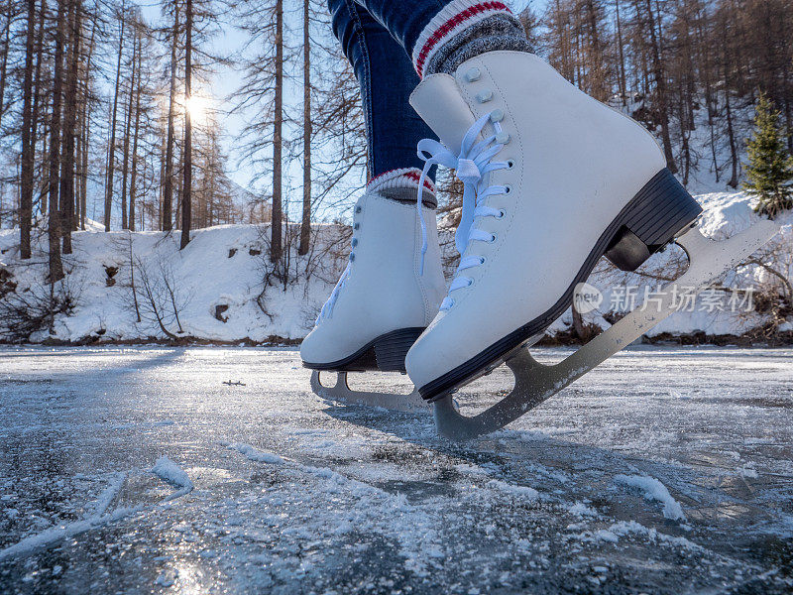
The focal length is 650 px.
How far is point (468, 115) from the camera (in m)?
0.526
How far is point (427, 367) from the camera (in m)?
0.463
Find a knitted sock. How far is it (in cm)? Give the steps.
Pixel: (403, 186)
Edge pixels: (369, 180), (434, 192)
Apparent size = √((434 - 369)² + (192 - 180)²) = 66 px
Physical size ≈ 6.7 cm
Distance from the camera = focal length · physical size / apparent size = 650 · 6.7 / 66 = 66.0 cm
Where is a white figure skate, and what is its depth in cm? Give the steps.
Pixel: (543, 227)
Edge pixels: (505, 423), (570, 84)
Apparent size = √((570 - 505)² + (423 - 84)²) = 345 px
Physical size ≈ 27.0 cm
Distance from the camera = focal length · physical size / apparent size = 650 · 27.0 / 345 = 50.9 cm
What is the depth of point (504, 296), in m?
0.473
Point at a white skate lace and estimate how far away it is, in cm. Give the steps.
Pixel: (472, 193)
Edge pixels: (448, 308), (482, 116)
Apparent size = √((482 - 448)² + (308 - 116)²) = 195 px
Physical size ≈ 16.2 cm
Distance from the camera = focal length · physical size / apparent size = 650 · 16.2 / 195 = 54.0 cm
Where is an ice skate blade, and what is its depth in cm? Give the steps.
Pixel: (609, 339)
Edge pixels: (448, 437), (772, 223)
Apparent size = √((772 - 448)² + (437 - 223)²) = 388 px
Physical size ≈ 27.9 cm
Distance from the camera = focal length · physical size / apparent size = 650 · 27.9 / 388 = 46.7 cm
